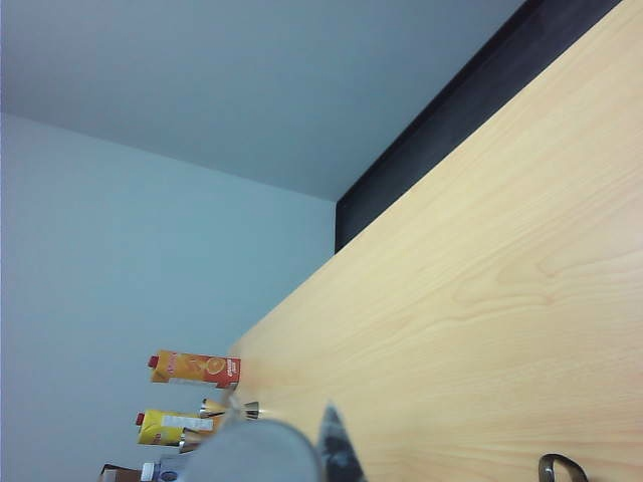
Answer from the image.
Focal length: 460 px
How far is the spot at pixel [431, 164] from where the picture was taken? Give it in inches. About 81.3in
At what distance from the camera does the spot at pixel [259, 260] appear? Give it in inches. About 97.5in
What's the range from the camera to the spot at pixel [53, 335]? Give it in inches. About 75.8in
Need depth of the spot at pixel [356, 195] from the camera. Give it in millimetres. About 2798mm
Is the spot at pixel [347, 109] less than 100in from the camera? Yes
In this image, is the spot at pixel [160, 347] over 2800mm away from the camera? No
